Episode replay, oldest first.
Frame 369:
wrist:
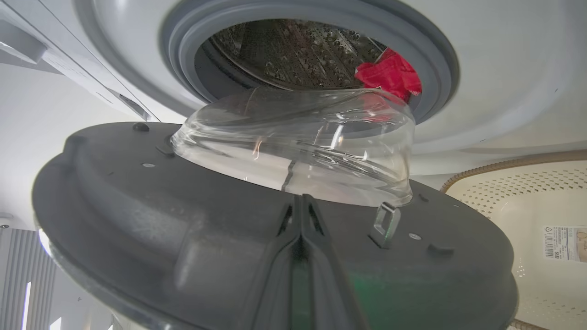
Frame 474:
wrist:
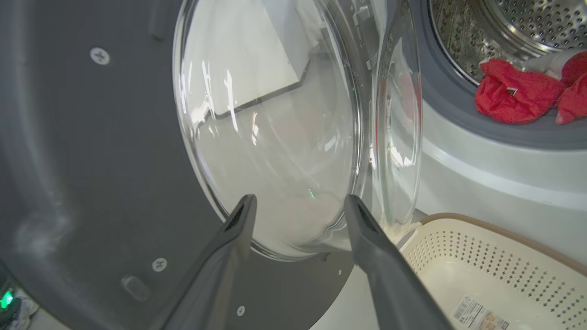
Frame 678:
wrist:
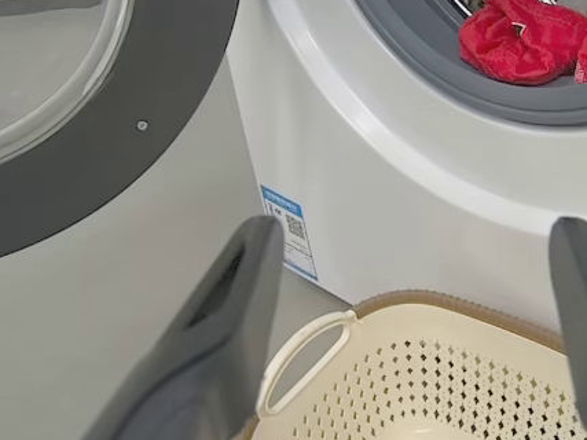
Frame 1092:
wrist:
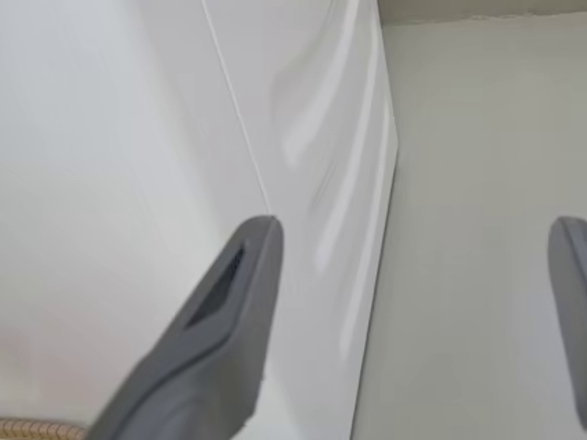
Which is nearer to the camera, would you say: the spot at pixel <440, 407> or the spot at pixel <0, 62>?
the spot at pixel <0, 62>

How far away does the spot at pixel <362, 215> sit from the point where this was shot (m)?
0.547 m

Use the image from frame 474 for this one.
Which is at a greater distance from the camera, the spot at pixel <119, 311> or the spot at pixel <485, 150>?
the spot at pixel <485, 150>

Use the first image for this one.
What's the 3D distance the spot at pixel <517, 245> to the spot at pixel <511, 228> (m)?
0.035 m

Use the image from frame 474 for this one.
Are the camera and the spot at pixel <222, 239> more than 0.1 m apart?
no

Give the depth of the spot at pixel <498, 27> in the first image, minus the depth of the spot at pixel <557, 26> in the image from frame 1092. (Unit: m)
-0.736 m

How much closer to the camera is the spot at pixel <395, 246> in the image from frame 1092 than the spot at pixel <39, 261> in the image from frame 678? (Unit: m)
0.253 m

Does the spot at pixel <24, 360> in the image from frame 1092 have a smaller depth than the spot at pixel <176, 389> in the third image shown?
no

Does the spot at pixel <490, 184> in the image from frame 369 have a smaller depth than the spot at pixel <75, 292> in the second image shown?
no

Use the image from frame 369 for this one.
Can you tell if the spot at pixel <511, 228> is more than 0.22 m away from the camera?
yes

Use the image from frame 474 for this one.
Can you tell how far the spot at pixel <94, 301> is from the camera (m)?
0.094 m

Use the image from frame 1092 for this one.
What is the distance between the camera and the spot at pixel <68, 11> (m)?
0.233 m

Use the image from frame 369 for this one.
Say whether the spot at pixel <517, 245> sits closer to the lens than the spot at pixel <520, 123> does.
no

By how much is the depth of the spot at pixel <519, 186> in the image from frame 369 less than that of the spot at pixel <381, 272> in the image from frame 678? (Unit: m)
0.288 m

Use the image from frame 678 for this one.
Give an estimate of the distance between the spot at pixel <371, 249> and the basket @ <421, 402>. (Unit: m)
0.142 m

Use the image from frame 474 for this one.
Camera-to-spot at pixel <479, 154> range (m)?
0.337 m

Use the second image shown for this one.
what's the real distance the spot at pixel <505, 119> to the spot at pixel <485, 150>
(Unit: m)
0.050 m

